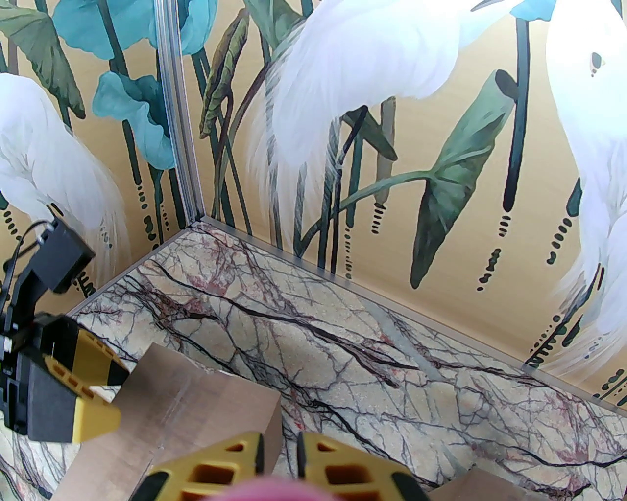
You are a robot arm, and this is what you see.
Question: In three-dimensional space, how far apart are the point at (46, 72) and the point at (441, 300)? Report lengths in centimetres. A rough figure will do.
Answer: 76

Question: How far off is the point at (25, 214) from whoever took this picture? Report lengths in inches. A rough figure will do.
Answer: 17

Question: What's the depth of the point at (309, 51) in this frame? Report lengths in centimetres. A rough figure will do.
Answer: 39

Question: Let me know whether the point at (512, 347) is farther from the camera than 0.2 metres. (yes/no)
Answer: Yes.

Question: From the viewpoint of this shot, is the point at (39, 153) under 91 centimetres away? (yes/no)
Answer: Yes.

